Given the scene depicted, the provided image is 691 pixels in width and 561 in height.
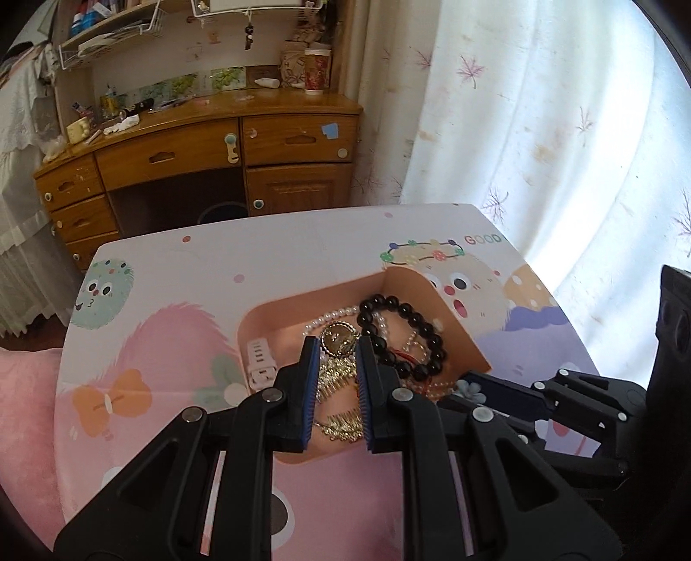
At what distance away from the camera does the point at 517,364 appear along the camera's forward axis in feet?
0.812

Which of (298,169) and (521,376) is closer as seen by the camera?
(521,376)

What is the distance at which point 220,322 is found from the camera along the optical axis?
0.254m

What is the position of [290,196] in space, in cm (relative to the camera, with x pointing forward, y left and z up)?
(86.8, 16.4, 25.9)

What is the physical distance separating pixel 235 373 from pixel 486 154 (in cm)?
54.5

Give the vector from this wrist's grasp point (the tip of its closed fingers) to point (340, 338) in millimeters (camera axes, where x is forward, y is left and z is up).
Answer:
(11, -1, -1)

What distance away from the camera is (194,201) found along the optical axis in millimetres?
779

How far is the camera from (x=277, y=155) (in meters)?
0.746

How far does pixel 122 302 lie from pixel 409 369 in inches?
13.17

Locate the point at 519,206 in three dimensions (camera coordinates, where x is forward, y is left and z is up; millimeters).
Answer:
(370, -310, 115)

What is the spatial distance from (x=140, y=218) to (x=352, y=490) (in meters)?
1.004

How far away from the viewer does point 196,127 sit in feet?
1.968

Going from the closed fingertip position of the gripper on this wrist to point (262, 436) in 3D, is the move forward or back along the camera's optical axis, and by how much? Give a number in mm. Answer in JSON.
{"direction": "back", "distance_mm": 72}

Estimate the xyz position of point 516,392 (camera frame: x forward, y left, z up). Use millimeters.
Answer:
(129, -112, -76)

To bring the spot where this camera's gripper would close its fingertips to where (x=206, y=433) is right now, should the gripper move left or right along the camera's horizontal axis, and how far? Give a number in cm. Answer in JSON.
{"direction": "left", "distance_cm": 3.9}

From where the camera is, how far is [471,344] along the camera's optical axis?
20.7 cm

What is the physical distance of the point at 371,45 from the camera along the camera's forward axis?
586 mm

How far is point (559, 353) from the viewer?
0.257 m

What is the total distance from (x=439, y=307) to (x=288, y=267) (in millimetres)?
178

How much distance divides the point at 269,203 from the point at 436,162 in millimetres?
583

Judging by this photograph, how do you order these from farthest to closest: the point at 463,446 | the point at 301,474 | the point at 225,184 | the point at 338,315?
the point at 225,184 > the point at 338,315 > the point at 301,474 > the point at 463,446

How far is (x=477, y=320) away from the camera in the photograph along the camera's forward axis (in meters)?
0.288

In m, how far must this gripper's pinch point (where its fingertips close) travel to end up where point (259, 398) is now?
0.062

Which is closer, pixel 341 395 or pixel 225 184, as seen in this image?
pixel 341 395

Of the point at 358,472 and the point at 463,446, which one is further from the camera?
the point at 358,472

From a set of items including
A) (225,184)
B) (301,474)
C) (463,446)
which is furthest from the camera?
(225,184)

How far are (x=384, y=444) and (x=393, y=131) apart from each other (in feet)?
2.264
